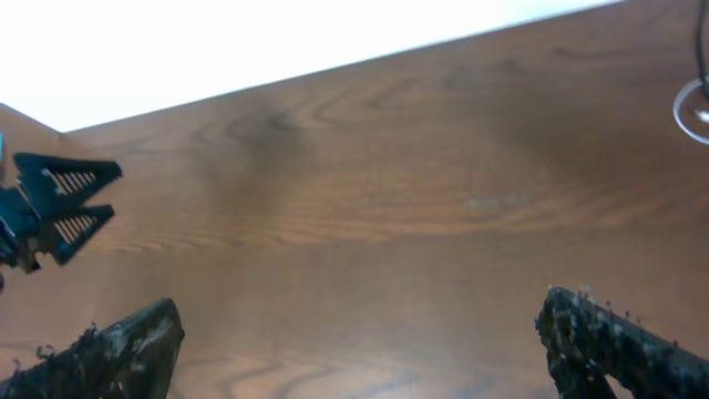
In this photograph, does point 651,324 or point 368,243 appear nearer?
point 651,324

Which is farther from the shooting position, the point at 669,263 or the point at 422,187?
the point at 422,187

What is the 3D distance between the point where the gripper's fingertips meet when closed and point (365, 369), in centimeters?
42.5

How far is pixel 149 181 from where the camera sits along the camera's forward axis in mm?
777

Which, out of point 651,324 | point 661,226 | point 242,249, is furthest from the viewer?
point 242,249

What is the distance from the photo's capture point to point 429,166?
1.806 ft

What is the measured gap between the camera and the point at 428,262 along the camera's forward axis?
0.50m

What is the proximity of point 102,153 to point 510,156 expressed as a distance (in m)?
0.92

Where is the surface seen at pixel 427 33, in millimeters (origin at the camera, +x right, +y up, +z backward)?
(131, 283, -619)

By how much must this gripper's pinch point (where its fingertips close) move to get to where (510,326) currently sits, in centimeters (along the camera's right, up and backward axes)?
(19.2, -12.0, -33.7)

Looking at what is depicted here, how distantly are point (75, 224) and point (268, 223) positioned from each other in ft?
0.91

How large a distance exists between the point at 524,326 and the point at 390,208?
0.769 ft

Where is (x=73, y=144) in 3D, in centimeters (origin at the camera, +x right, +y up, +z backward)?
(-73.9, 14.1, -94.8)

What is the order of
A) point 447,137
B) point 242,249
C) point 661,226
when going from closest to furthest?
point 661,226
point 447,137
point 242,249

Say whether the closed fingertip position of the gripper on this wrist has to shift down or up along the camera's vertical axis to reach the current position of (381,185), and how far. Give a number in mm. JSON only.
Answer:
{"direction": "up", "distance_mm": 54}

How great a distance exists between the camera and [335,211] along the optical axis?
58.0 centimetres

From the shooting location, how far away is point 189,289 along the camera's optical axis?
2.056ft

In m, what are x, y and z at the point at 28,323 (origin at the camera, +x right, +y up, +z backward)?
(-0.677, -0.263, -0.747)

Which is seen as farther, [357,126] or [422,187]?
[357,126]

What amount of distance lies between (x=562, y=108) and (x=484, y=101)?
108 millimetres

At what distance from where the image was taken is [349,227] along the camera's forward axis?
56.0cm

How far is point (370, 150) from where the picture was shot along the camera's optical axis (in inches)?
23.63

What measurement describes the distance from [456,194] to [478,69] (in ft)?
0.73

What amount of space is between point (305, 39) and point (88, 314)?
2.200 ft

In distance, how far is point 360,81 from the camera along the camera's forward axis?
0.67m

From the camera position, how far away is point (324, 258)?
0.56 metres

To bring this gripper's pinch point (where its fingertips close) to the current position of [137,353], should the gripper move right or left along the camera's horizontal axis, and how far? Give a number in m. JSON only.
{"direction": "left", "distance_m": 0.046}
